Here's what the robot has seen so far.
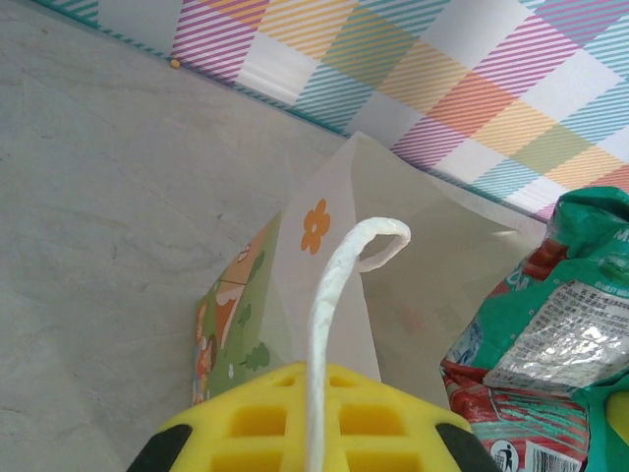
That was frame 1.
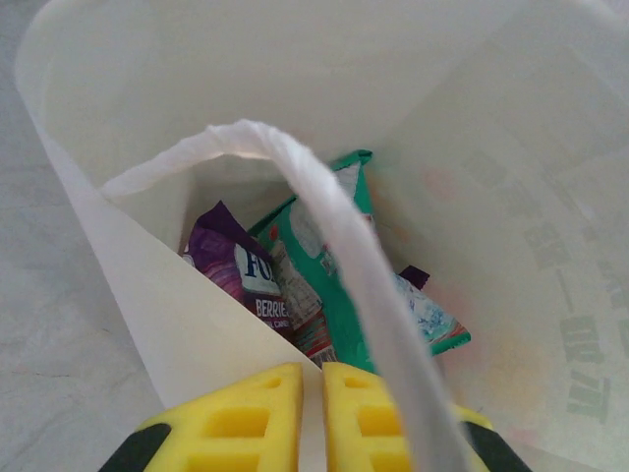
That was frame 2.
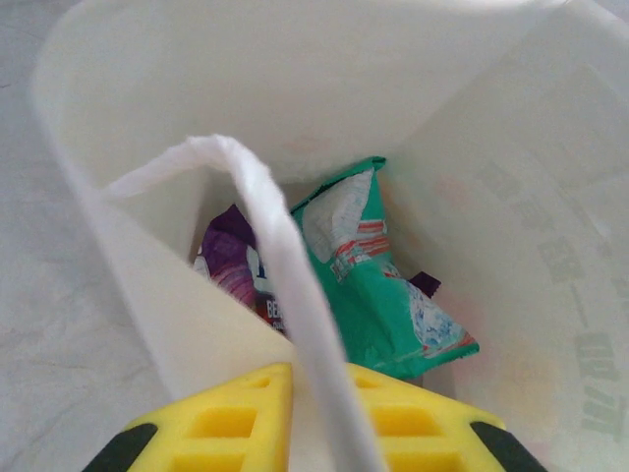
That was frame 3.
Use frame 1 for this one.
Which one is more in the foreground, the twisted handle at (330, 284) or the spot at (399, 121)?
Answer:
The twisted handle at (330, 284).
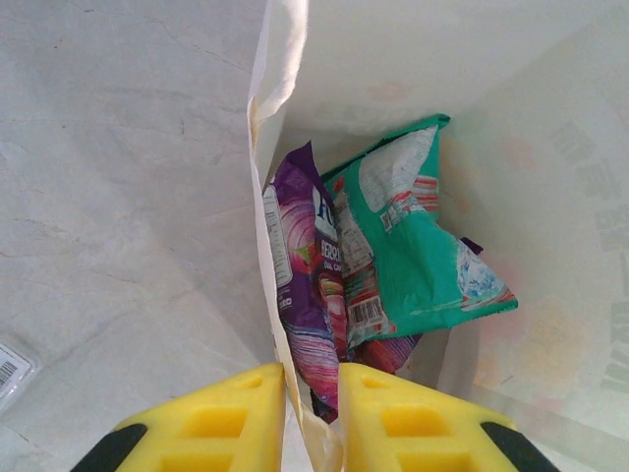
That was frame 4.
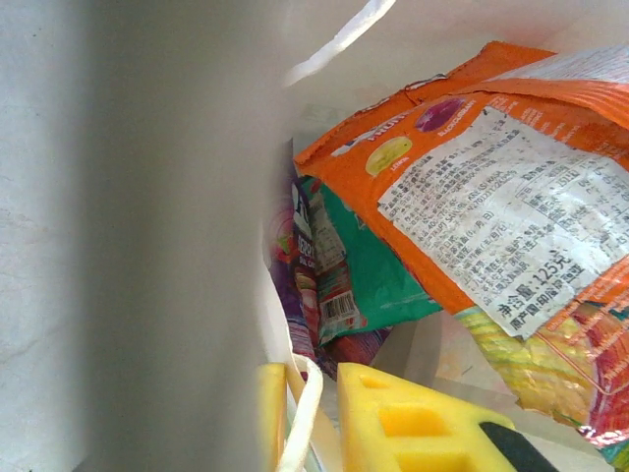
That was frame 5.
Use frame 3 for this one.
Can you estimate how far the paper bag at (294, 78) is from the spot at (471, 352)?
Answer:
171 millimeters.
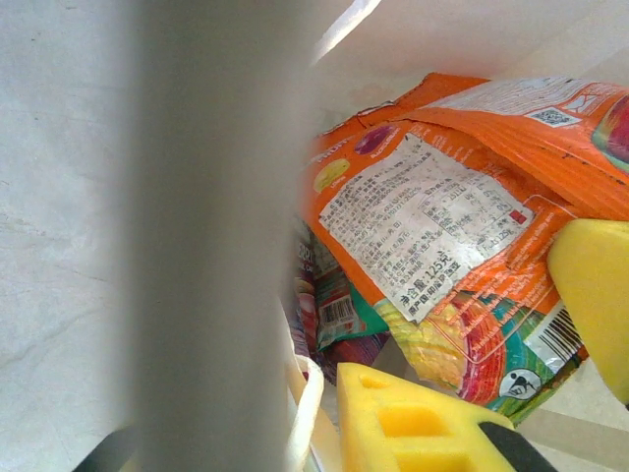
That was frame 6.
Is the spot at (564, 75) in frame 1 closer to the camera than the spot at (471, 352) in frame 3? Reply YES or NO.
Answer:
NO.
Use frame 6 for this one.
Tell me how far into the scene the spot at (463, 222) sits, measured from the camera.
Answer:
114 millimeters.
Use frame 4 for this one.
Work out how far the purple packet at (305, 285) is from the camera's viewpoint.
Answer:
215 millimeters.
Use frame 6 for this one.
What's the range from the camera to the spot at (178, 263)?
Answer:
330 millimeters.
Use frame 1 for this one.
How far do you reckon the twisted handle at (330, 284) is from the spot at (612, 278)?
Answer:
111 millimeters.
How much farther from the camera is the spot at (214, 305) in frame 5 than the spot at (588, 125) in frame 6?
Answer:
216 millimeters.
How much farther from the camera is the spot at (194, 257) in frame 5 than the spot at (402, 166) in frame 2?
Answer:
90 millimeters.
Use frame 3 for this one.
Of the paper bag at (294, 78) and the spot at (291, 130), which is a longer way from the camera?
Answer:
The spot at (291, 130).
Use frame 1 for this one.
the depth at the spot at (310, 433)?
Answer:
61 millimeters.
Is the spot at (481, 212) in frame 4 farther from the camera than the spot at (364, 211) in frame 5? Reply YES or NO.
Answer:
YES.
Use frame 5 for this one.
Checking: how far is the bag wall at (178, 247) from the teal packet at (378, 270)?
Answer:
175 millimeters.
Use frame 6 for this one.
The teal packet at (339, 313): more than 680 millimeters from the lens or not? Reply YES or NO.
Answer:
NO.
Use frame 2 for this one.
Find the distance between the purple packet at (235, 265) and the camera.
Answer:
221 millimeters.
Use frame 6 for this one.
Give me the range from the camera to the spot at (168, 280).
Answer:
327 millimeters.
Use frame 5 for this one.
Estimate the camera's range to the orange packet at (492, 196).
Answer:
104 millimeters.
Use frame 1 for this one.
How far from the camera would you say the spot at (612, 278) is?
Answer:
131 millimeters.
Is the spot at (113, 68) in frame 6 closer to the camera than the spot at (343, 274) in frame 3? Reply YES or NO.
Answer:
NO.
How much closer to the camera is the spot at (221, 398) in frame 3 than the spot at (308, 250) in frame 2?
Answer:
177 millimeters.
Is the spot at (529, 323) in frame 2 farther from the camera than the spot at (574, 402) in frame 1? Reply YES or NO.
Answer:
YES.
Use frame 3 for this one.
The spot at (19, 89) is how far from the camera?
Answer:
330 millimeters.
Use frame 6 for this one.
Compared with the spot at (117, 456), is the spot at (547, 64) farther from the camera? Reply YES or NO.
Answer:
YES.
